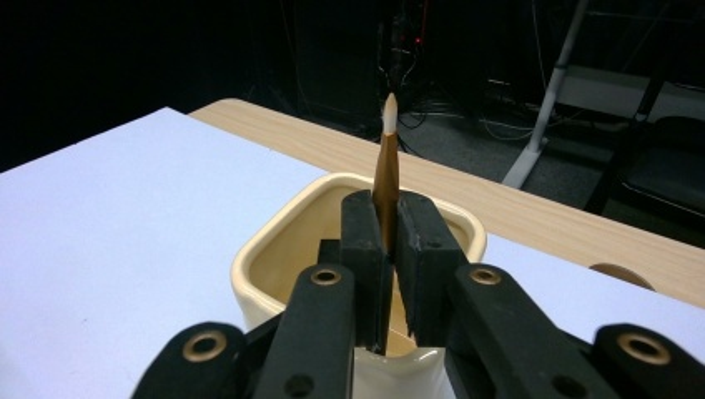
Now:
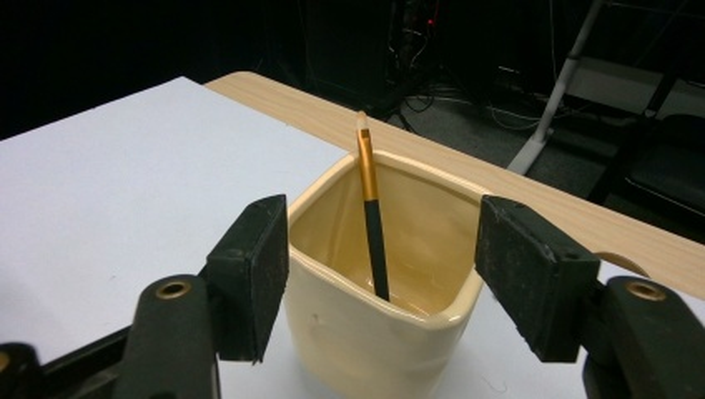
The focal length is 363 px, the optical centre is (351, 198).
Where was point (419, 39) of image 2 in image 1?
[408, 57]
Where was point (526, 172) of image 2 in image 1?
[523, 182]
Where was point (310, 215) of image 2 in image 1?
[277, 246]
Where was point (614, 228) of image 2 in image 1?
[611, 237]
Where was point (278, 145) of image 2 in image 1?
[262, 171]
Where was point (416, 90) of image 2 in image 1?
[409, 107]
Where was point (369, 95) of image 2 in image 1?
[362, 115]
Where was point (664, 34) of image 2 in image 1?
[647, 39]
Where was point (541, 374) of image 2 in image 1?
out of view
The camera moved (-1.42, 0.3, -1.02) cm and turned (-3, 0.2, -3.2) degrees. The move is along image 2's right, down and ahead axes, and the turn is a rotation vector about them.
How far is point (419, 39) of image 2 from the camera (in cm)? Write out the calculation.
Match in image 1: (408, 57)
Lens distortion: small
With the camera's turn undone = (408, 57) rotated by (3, -0.2, 3.2) degrees = (416, 38)
Disparity in x = 416 − 419 = -3 px, too small to triangulate
Estimated depth ≈ 175.0 cm
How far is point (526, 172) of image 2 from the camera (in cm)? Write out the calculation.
Match in image 1: (523, 182)
Lens distortion: small
With the camera's turn undone = (523, 182) rotated by (3, -0.2, 3.2) degrees = (523, 173)
Disparity in x = 523 − 526 = -3 px, too small to triangulate
Estimated depth ≈ 137.5 cm
